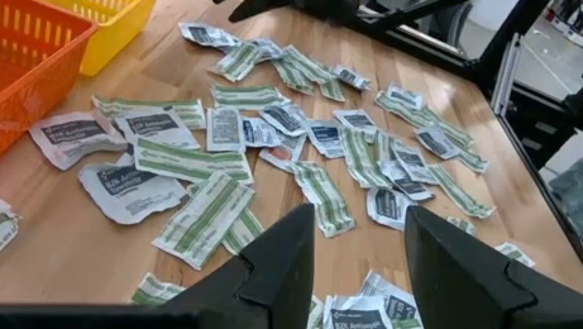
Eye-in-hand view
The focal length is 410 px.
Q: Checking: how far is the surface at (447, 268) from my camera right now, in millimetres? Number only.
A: 76
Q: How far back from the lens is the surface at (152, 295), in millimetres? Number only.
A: 238
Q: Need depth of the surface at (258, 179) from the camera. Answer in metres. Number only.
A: 0.343
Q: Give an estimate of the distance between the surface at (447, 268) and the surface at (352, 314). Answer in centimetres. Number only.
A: 21.0
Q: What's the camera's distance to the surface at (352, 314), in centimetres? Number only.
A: 27.0
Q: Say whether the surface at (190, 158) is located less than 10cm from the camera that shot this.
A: no
